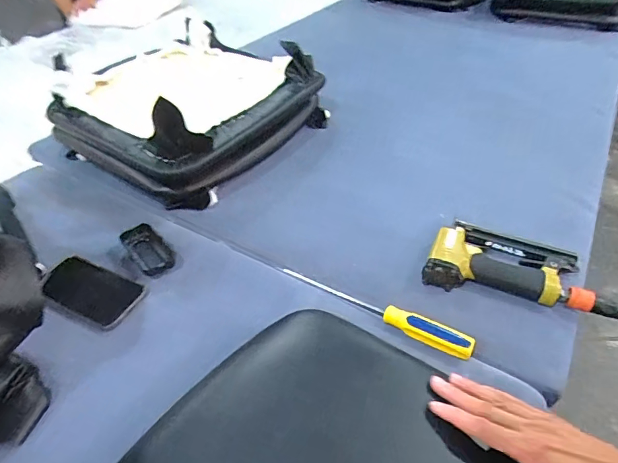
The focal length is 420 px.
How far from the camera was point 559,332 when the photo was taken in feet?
1.805

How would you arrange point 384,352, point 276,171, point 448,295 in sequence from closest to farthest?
1. point 384,352
2. point 448,295
3. point 276,171

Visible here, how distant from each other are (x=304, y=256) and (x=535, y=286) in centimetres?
33.7

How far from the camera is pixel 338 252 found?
0.678m

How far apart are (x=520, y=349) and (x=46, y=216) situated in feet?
2.677

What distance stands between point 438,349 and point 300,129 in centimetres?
58.9

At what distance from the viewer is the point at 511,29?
1.453 m

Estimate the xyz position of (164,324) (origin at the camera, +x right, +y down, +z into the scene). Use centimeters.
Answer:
(-20.1, 12.8, 57.8)

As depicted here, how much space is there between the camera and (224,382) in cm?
44.1

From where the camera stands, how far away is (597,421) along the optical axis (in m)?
1.265

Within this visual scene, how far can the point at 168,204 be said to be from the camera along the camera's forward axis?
30.16 inches

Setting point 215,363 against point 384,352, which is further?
point 215,363

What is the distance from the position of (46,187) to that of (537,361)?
35.94 inches

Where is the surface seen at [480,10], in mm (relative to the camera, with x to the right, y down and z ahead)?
(628, -811, 1529)

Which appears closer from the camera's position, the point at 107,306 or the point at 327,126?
the point at 107,306

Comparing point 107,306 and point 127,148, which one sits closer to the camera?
point 107,306

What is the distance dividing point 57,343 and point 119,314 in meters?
0.080

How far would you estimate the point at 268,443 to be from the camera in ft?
1.353

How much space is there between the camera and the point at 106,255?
0.671 metres

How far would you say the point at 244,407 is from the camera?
1.406 ft

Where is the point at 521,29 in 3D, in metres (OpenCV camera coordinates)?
(0.736, -0.699, 1.442)

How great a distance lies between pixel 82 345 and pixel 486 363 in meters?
0.520

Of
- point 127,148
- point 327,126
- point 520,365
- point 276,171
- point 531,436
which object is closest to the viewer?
point 531,436
